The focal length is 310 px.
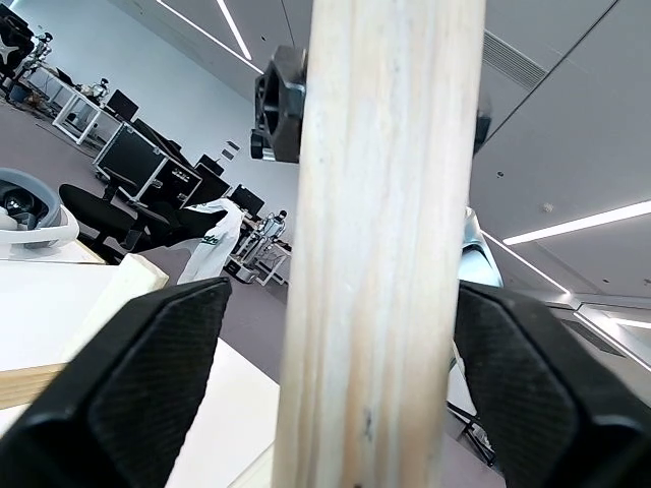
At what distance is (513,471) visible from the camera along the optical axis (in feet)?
0.204

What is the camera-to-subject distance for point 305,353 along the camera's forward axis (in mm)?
71

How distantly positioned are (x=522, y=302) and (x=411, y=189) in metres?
0.035

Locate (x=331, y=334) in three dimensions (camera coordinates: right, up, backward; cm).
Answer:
(0.0, -1.5, -6.9)

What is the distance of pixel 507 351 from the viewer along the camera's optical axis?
0.207 feet

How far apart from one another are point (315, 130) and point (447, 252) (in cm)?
3.9

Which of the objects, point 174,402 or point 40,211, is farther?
point 40,211

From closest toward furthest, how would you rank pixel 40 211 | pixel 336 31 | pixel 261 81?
pixel 336 31
pixel 261 81
pixel 40 211

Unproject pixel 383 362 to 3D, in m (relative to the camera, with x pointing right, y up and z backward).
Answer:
(0.012, -0.022, -0.069)

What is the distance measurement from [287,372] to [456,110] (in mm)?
70

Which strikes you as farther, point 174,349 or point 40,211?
point 40,211

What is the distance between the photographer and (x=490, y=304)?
7.0cm

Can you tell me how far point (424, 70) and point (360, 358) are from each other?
6.2 cm

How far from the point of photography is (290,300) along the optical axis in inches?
2.87

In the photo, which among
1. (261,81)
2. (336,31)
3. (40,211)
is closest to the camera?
(336,31)

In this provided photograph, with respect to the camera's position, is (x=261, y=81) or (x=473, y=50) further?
(x=261, y=81)

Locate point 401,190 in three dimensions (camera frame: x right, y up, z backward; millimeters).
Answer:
(15, 16, -66)

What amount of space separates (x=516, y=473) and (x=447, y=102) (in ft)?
0.253

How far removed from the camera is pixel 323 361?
0.070 metres

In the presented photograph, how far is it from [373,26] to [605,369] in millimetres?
76

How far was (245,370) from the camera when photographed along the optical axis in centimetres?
72.1

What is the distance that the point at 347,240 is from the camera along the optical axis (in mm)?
67

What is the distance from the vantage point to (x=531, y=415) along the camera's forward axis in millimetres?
56
